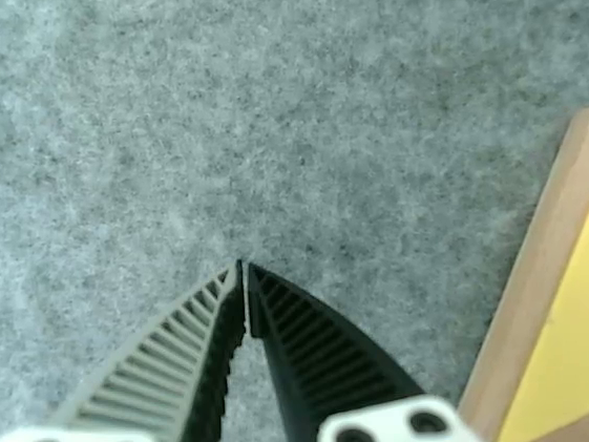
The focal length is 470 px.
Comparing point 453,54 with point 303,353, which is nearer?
point 303,353

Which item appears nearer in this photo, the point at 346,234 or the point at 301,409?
the point at 301,409

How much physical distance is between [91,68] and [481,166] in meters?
0.123

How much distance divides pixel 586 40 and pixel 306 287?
116mm

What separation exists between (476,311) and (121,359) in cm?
10.9

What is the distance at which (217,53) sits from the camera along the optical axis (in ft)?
0.470

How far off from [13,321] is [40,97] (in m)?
0.070

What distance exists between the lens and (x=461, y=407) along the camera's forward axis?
0.153m

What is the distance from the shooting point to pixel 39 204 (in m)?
0.146

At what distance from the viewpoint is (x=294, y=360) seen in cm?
9.4

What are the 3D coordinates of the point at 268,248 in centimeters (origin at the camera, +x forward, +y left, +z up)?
(14.9, 0.8, -0.9)

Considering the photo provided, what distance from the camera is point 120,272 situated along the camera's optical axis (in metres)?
0.148

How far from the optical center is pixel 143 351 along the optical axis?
9.8cm

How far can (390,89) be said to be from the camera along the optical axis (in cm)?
14.6

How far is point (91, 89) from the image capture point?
0.143 metres

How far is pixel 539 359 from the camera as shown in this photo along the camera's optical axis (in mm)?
144

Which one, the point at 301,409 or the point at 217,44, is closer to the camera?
the point at 301,409

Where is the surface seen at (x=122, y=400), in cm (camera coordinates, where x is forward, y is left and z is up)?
(8.5, 3.1, -3.2)

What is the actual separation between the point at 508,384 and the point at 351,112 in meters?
0.096

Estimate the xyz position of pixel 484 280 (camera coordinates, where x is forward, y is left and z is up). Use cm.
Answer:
(15.1, -6.0, -1.9)
